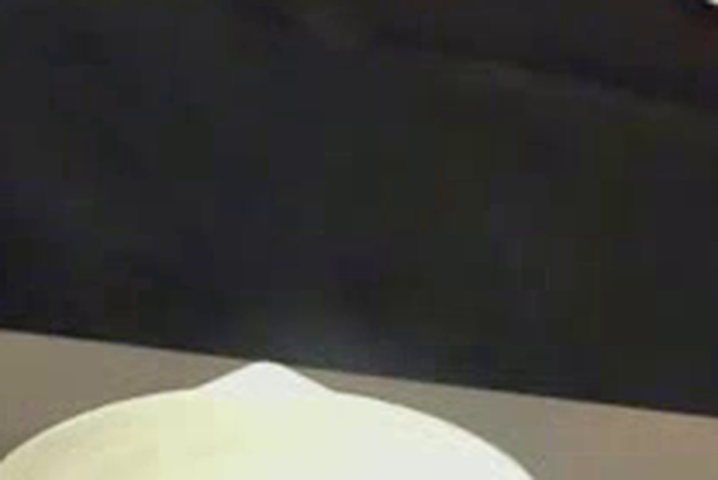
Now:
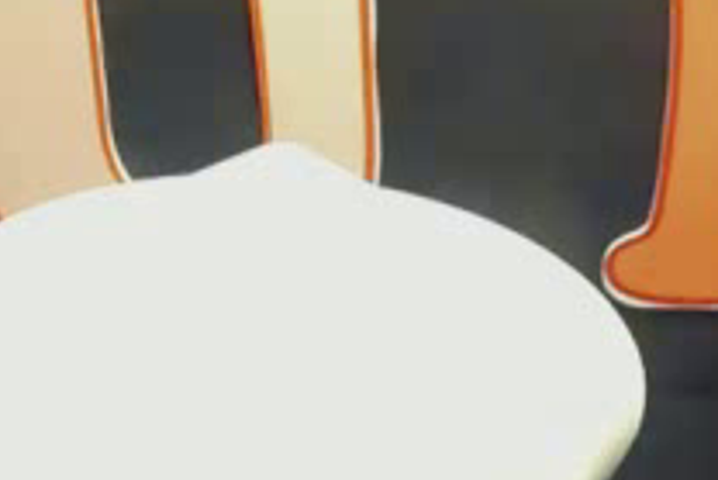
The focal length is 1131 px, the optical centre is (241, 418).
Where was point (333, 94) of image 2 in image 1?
out of view
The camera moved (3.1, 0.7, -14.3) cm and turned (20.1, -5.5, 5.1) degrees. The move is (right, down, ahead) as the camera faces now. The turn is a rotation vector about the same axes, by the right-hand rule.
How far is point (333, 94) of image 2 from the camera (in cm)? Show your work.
Same point in image 1: out of view, so can't triangulate
Depth ~ 71.0 cm
